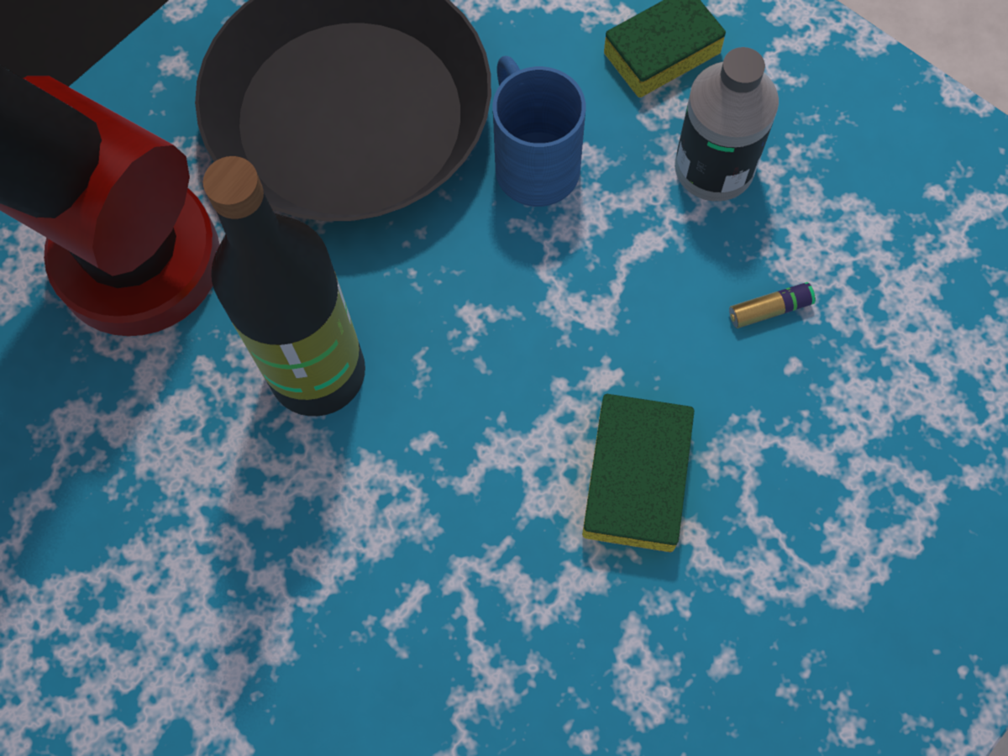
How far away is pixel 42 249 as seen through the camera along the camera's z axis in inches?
39.27

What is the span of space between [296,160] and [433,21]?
166mm

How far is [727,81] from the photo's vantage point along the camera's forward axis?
882 mm

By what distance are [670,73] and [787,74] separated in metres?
0.102

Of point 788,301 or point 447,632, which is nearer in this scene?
point 447,632

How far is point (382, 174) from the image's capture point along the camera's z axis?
1.012 meters

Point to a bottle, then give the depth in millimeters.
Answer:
[282,296], 757 millimeters

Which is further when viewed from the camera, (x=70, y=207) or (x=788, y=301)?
(x=788, y=301)

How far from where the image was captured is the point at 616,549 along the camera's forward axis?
906mm

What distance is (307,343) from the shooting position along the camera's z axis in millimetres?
813

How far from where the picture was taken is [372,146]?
1021 millimetres

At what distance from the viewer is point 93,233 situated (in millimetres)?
809

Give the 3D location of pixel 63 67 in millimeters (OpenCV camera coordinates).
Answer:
(-467, -329, 1303)

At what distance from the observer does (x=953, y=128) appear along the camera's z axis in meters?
1.023

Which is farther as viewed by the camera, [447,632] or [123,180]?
[447,632]

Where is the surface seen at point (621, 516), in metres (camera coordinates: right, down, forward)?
(0.084, 0.100, 0.884)

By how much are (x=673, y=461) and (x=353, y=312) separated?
0.279 m

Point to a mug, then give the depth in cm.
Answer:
(537, 119), 100.5 cm

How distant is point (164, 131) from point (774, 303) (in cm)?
52.4
